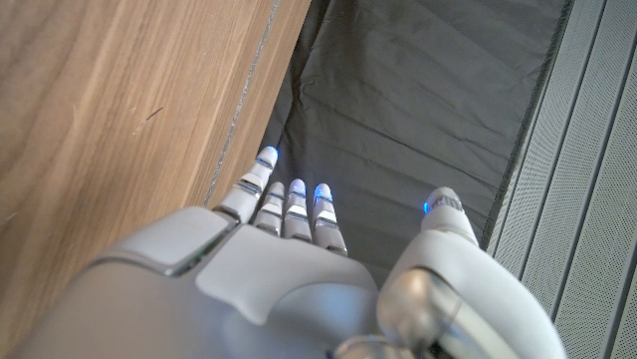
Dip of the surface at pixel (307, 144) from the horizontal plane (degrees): 89°
